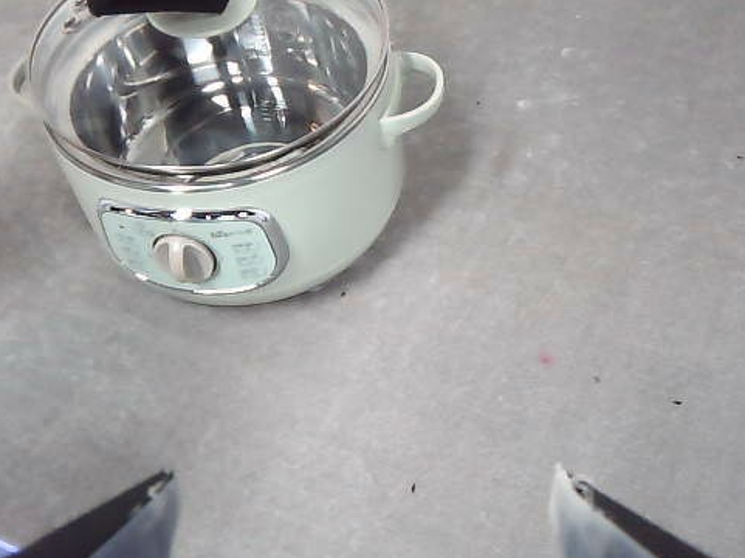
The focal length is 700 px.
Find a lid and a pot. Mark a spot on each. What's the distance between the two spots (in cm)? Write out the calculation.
Lid: pixel (140, 93), depth ≈ 53.1 cm
Pot: pixel (226, 140), depth ≈ 57.9 cm
Offset across the image ≈ 5.8 cm
Depth offset = 57.9 - 53.1 = 4.8 cm
Distance = sqrt(offset across the image^2 + depth offset^2) = sqrt(5.8^2 + 4.8^2) = 7.5 cm
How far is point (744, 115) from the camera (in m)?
0.596
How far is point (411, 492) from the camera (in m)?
0.446
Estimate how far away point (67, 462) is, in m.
0.471
